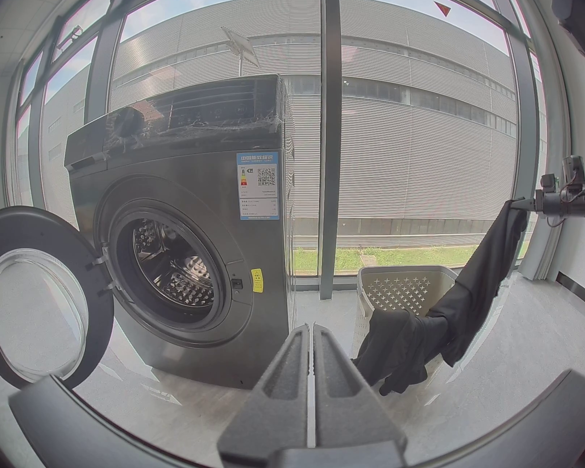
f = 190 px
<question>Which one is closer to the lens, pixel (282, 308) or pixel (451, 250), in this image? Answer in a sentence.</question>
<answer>Pixel (282, 308) is closer to the camera.</answer>
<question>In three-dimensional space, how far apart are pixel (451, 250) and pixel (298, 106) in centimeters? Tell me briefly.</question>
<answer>Roughly 123.8cm in a straight line.</answer>
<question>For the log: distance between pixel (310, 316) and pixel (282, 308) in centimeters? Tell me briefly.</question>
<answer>roughly 57.8cm</answer>
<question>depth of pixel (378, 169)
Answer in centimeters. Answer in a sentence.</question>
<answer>That's 84.3cm.</answer>
